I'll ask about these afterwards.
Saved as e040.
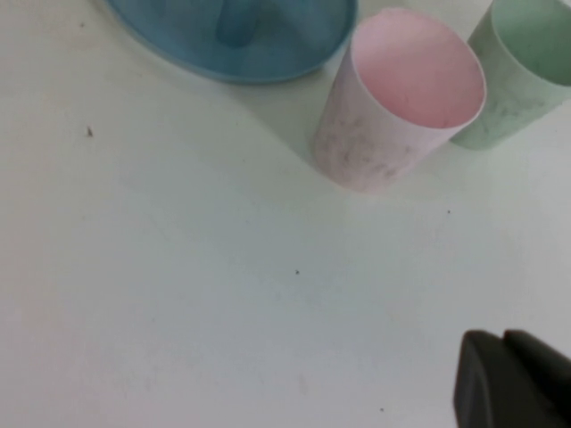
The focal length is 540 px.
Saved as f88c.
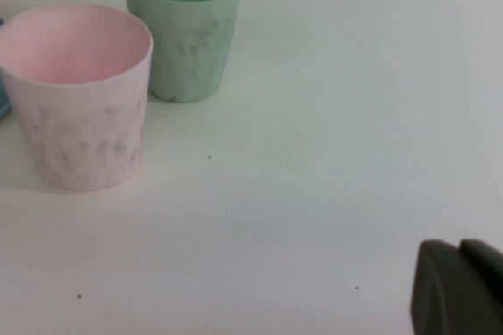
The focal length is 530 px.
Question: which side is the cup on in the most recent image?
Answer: Left.

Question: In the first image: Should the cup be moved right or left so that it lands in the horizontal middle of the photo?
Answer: Left.

